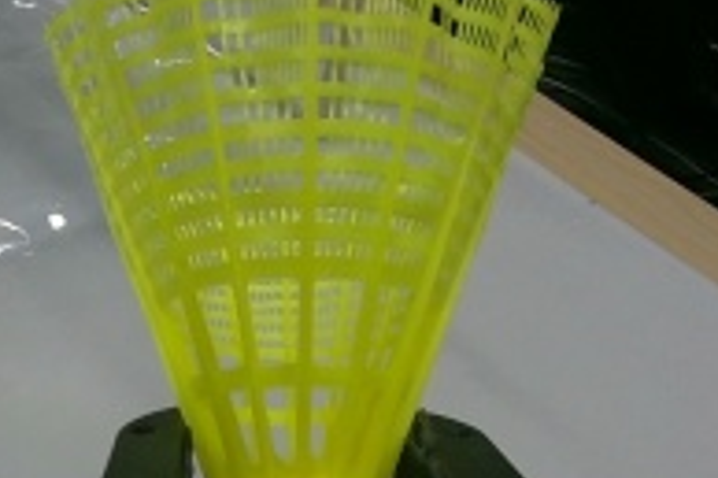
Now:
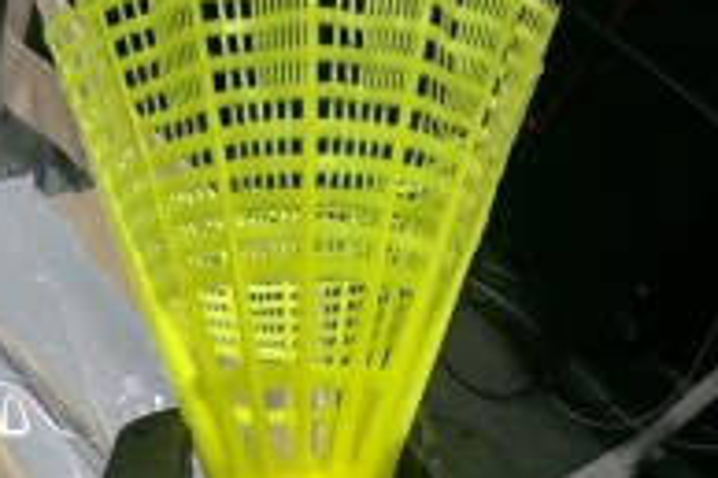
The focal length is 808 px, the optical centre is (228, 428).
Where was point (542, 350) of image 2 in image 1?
[621, 132]
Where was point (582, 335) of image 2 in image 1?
[663, 111]
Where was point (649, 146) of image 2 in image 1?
out of view
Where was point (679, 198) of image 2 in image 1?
out of view
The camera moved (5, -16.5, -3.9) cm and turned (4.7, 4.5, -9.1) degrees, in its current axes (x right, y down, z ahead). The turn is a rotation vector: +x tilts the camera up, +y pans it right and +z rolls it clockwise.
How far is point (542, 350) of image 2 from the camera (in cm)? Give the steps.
Match in image 1: (621, 132)
Lens distortion: small
Without the rotation = (621, 132) rotated by (-4.7, -4.5, 9.1) degrees = (572, 270)
Shift in y = 270 - 350 = -80 px
Pixels from centre = 270 - 428 = -158 px
Depth = (focal length · move down - pixels from centre · move ahead) / shift = (808 · (-16.5) - (-158) · (-3.9)) / (-80) = (-13332 - 616.2) / (-80) = -13948.2 / (-80) = 174.4 cm
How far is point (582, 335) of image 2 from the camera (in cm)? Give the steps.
Match in image 1: (663, 111)
Lens distortion: small
Without the rotation = (663, 111) rotated by (-4.7, -4.5, 9.1) degrees = (611, 258)
Shift in y = 258 - 335 = -77 px
Pixels from centre = 258 - 428 = -170 px
Depth = (focal length · move down - pixels from centre · move ahead) / shift = (808 · (-16.5) - (-170) · (-3.9)) / (-77) = (-13332 - 663) / (-77) = -13995 / (-77) = 181.8 cm
